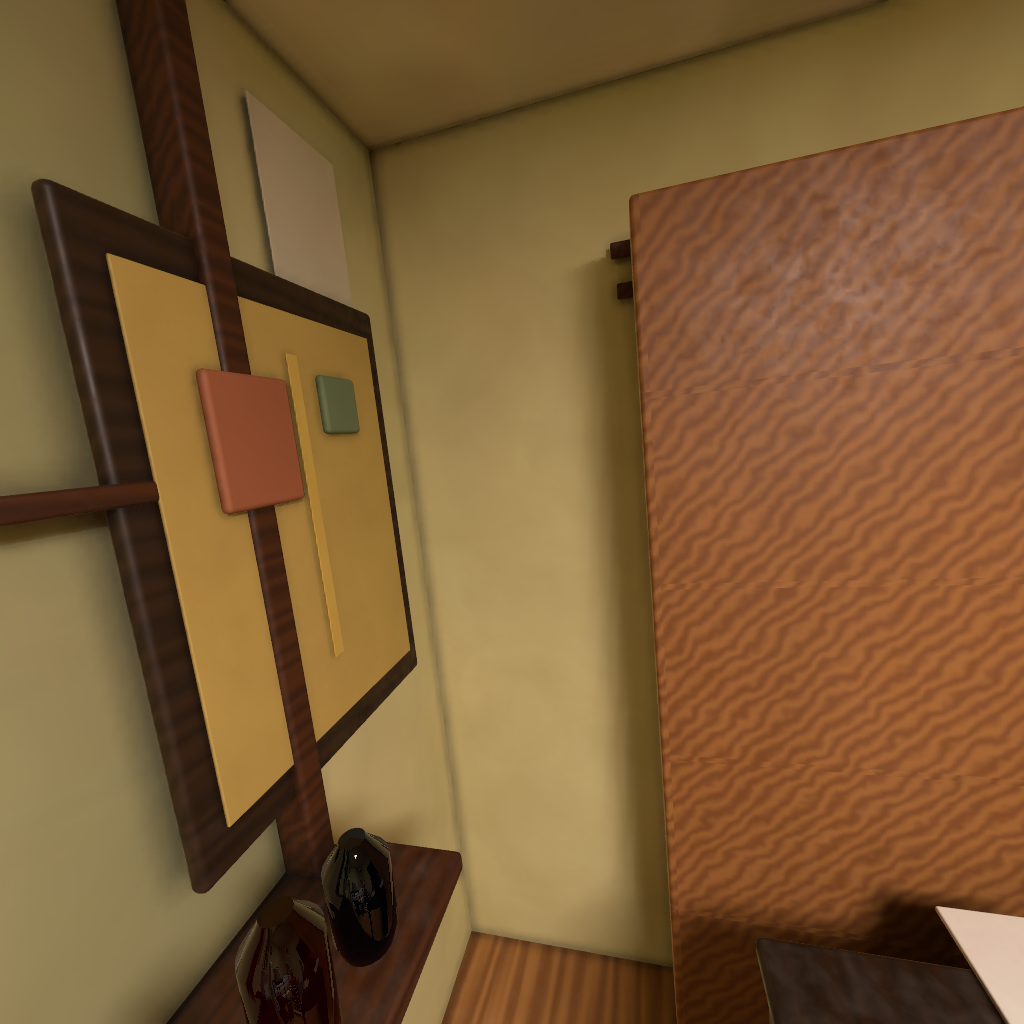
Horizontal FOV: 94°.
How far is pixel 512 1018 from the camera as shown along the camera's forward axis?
1.46 meters

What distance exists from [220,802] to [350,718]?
328 millimetres

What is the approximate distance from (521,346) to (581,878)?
1718 millimetres

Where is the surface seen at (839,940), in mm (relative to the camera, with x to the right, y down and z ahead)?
(774, 1013, 1125)

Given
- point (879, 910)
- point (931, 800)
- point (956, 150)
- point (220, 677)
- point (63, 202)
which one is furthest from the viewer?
point (879, 910)

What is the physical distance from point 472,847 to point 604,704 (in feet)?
2.48

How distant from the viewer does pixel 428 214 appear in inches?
52.88

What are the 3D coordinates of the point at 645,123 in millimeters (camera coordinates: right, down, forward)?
(330, -959, 1175)

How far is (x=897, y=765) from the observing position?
102.8 centimetres

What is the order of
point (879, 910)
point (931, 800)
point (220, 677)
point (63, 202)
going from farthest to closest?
point (879, 910) → point (931, 800) → point (220, 677) → point (63, 202)

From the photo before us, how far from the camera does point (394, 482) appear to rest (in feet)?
4.55

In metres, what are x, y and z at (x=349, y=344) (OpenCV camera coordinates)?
(-0.372, -0.383, 1.090)

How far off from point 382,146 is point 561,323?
71.8cm

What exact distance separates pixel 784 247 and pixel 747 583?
26.71 inches

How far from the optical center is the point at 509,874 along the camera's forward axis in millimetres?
1656

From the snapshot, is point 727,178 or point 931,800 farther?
point 931,800

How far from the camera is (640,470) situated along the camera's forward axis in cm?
131.8

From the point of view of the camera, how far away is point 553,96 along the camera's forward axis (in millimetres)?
1212

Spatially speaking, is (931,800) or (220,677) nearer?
(220,677)

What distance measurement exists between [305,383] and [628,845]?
5.381 ft

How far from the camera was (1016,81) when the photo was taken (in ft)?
3.27

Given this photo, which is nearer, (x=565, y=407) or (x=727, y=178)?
(x=727, y=178)

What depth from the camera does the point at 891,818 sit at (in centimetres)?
104.9
